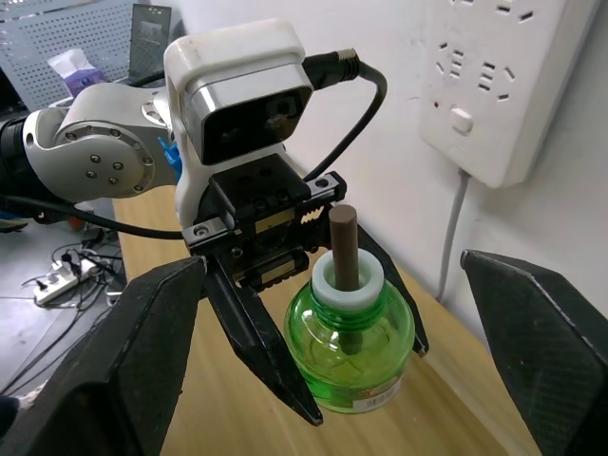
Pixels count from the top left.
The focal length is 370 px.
**Question:** Measure how much further back pixel 175,149 is relative to the green bottle at 350,357. Roughly is fine.
**Answer:** approximately 0.05 m

**Question:** Give an estimate of the distance between pixel 282,138 and the green bottle at 350,357. Roughly is fine.
**Answer:** approximately 0.09 m

**Question:** what is distance of pixel 427,113 to the camera
Roughly is fine.
**Answer:** approximately 0.27 m

**Question:** Report the point-to-point distance between pixel 472,274 and pixel 175,149. Roughly is fine.
**Answer:** approximately 0.15 m

